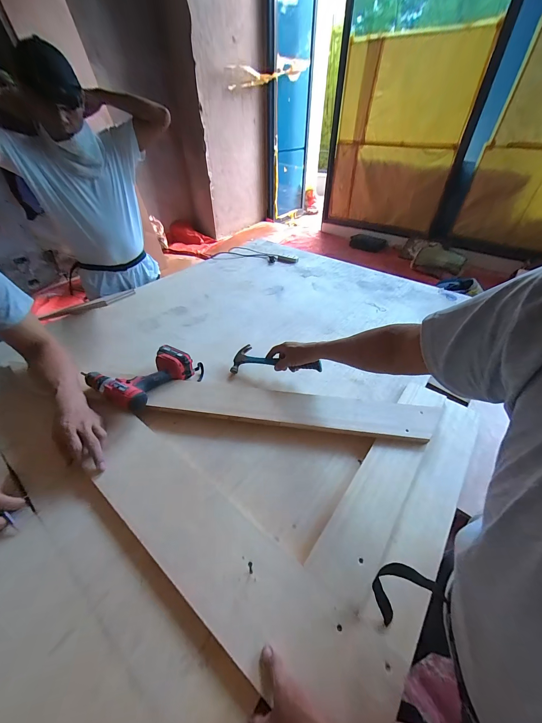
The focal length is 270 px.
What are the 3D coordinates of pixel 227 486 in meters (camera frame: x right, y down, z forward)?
(-0.094, 0.269, 0.586)

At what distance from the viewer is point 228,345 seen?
3.064ft

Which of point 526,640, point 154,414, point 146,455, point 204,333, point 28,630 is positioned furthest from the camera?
point 204,333

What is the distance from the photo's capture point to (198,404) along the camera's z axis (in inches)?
27.61

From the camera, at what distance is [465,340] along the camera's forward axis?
1.089ft

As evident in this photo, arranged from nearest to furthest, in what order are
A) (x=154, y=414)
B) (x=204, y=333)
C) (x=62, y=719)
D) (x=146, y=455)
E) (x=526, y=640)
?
(x=526, y=640) < (x=62, y=719) < (x=146, y=455) < (x=154, y=414) < (x=204, y=333)

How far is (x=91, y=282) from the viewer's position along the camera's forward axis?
3.969ft

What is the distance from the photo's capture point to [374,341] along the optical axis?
525 mm

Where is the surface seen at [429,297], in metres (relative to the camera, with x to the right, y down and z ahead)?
(0.687, -0.277, 1.184)

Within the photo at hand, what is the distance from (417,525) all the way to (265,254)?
133.8 cm

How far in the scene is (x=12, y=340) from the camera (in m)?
0.725

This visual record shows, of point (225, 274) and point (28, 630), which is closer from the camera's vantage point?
point (28, 630)

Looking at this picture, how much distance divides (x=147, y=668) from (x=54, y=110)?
138.5 cm

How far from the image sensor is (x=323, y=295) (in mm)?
1215

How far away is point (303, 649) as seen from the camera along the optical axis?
382 mm

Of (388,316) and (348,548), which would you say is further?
(388,316)

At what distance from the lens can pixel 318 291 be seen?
123.6 cm

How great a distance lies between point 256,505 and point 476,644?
1.230 ft

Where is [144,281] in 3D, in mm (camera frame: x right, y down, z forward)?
(-597, -379, 1290)

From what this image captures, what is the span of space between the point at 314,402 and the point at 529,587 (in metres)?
0.512

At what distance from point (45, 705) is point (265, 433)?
1.661ft

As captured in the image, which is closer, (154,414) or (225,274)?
(154,414)

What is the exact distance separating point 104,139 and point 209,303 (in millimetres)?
674
